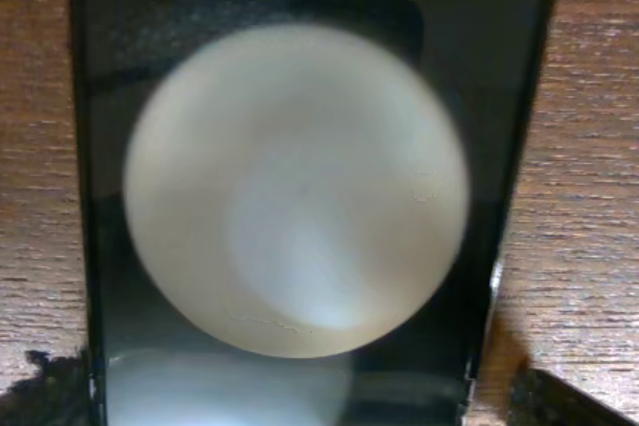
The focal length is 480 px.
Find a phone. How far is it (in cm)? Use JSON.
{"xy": [222, 414], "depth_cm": 9.8}
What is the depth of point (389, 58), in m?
0.076
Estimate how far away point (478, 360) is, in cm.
9.6
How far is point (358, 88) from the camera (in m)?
0.077
